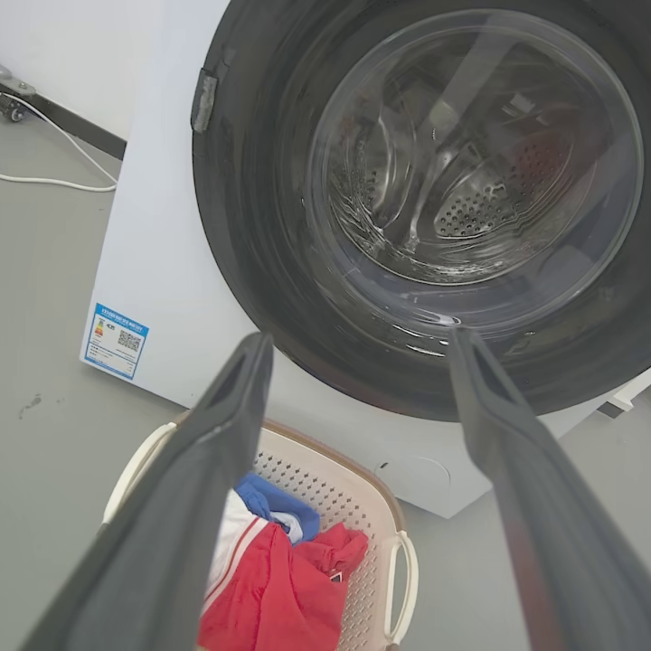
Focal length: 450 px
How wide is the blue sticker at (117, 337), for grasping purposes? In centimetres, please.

Approx. 6.8 centimetres

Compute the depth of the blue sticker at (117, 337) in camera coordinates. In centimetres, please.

Approx. 56.1 centimetres

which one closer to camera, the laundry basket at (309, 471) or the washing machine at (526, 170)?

The washing machine

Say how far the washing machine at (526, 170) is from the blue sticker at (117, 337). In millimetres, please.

Approx. 524 millimetres

